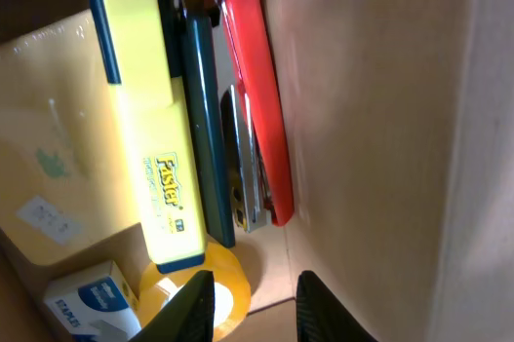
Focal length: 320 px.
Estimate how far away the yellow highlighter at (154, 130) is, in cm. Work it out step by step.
Real size ≈ 2.2 cm
Opposite edges: (123, 137), (187, 123)
Size in the image = √((187 - 123)² + (137 - 123)²) = 66 px
Distance from the camera = focal length · real size / size in the image = 320 · 2.2 / 66 = 10.7 cm
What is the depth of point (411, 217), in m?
0.075
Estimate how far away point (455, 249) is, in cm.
7.0
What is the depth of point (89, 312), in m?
0.142
